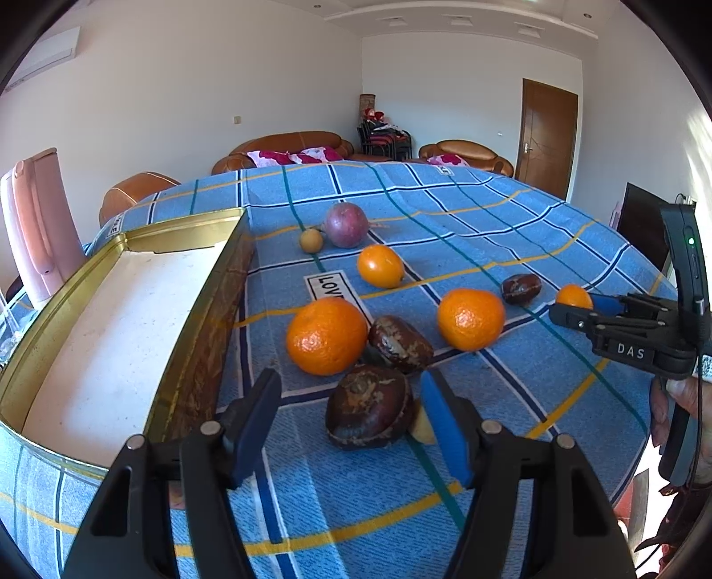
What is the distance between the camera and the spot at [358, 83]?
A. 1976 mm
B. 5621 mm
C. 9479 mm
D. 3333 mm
D
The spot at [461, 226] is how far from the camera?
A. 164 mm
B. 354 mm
B
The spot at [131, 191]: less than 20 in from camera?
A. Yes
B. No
B
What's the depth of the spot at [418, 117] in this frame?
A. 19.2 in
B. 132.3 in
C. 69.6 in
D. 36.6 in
B
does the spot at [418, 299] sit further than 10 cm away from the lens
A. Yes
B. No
A
